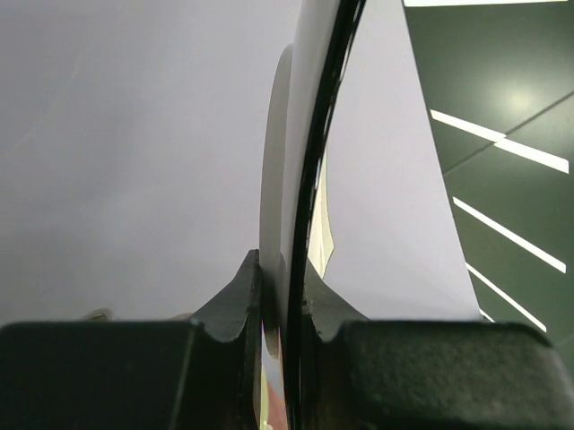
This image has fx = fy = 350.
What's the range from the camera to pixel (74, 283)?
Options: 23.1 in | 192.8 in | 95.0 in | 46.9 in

23.1 in

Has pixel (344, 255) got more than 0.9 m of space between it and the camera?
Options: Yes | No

No

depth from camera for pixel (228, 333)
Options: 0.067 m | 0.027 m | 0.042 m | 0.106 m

0.067 m

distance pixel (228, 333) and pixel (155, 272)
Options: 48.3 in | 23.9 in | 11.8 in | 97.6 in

23.9 in

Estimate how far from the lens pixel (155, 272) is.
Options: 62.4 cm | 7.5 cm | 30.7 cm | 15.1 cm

62.4 cm

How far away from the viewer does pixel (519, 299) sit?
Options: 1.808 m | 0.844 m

1.808 m

